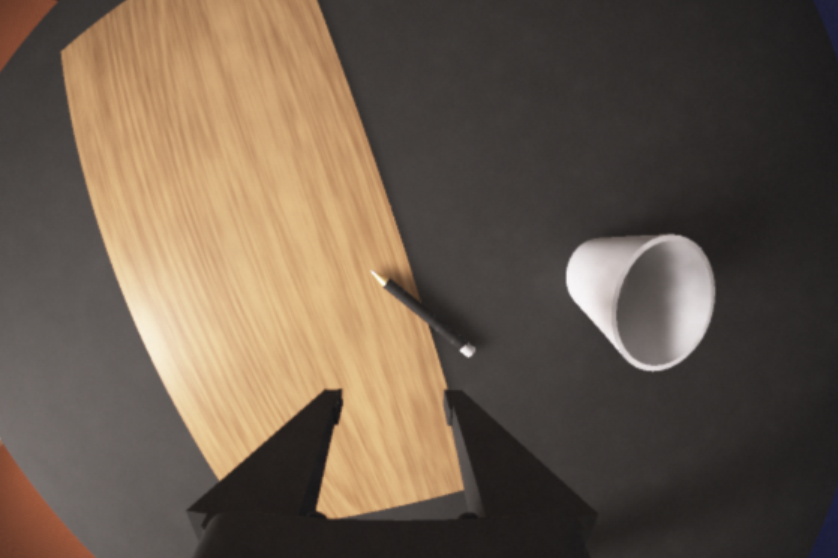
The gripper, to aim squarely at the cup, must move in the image up.
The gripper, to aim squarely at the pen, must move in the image up.
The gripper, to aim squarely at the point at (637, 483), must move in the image down.
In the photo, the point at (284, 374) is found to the left of the gripper.
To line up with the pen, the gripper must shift right.
